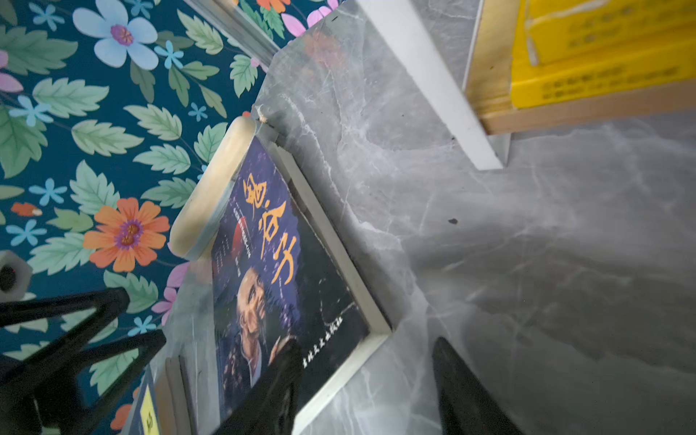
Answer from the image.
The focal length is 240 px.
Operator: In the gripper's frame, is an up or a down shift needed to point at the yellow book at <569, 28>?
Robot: up
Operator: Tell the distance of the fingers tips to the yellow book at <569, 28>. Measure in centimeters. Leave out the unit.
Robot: 11.3
